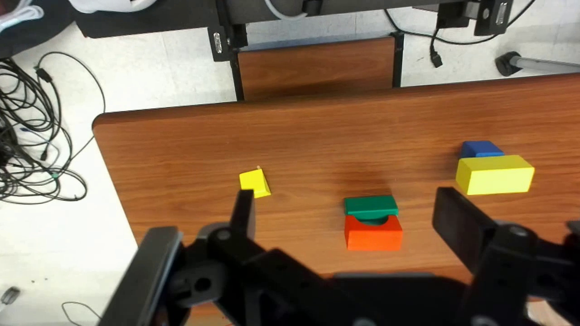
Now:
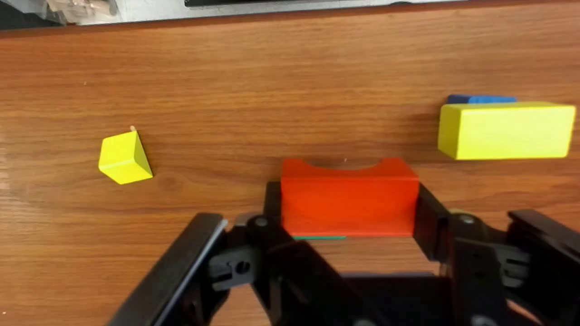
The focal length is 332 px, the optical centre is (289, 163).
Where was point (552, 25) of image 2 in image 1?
[533, 97]
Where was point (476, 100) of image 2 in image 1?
[480, 154]
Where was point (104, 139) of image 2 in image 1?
[240, 174]
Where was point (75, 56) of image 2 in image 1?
[222, 127]
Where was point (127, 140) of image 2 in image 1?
[255, 174]
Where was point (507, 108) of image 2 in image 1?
[496, 169]
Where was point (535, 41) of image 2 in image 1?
[521, 107]
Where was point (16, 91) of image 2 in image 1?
[182, 148]
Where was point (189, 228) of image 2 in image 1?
on the gripper
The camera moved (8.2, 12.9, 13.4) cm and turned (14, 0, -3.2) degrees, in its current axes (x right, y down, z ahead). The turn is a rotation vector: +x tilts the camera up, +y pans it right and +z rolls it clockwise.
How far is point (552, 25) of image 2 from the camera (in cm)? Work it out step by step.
In image 1: (533, 97)
Lens distortion: small
With the camera's turn undone = (533, 97) rotated by (-14, 0, 3.2) degrees = (531, 192)
Parallax in y = 192 - 25 = 167 px
Pixels from centre = 192 - 163 = 29 px
Depth = (focal length * move down - pixels from centre * move ahead) / parallax = (332 * 12.9 - 29 * 13.4) / 167 = (4282.8 - 388.6) / 167 = 3894.2 / 167 = 23.3 cm
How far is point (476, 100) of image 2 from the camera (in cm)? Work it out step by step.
In image 1: (480, 154)
Lens distortion: small
With the camera's turn undone = (480, 154) rotated by (-14, 0, 3.2) degrees = (483, 247)
Parallax in y = 247 - 100 = 147 px
Pixels from centre = 247 - 163 = 84 px
Depth = (focal length * move down - pixels from centre * move ahead) / parallax = (332 * 12.9 - 84 * 13.4) / 147 = (4282.8 - 1125.6) / 147 = 3157.2 / 147 = 21.5 cm
